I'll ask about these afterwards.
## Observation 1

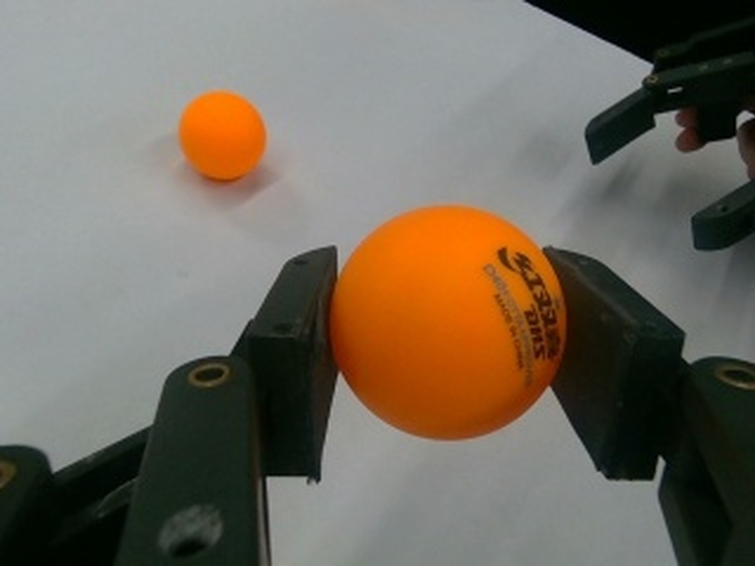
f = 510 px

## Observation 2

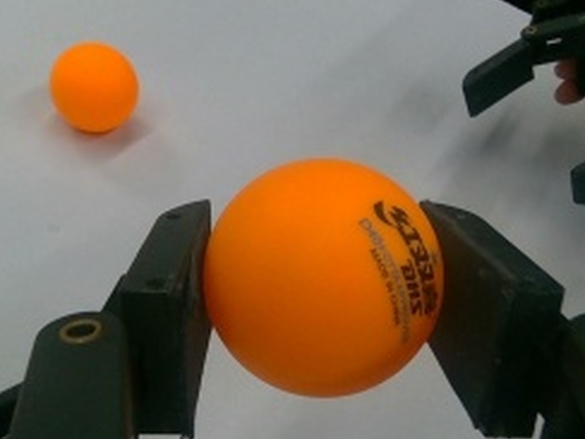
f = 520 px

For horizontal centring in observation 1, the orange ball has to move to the right.
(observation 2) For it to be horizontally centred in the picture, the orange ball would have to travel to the right.
